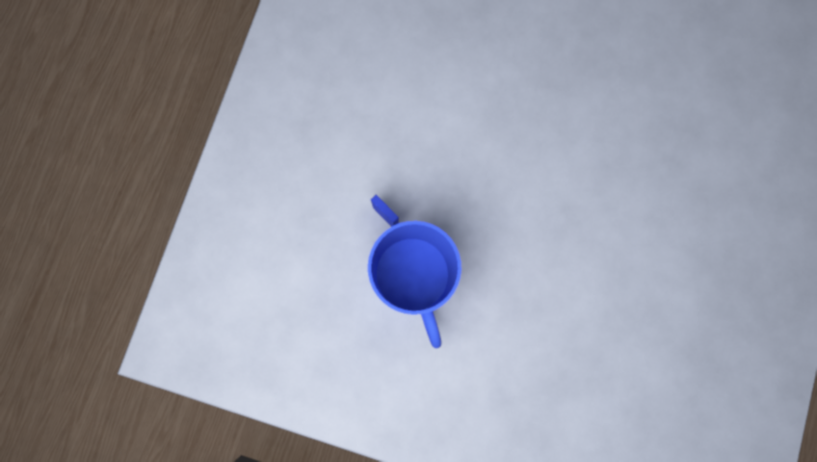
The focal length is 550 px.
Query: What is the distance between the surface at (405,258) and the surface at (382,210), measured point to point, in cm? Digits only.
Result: 7.0
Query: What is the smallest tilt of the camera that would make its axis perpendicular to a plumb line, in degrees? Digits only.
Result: 82
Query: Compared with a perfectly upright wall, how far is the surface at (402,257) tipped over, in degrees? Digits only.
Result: 90
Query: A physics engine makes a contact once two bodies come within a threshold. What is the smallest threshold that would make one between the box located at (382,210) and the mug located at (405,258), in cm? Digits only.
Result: 1.2
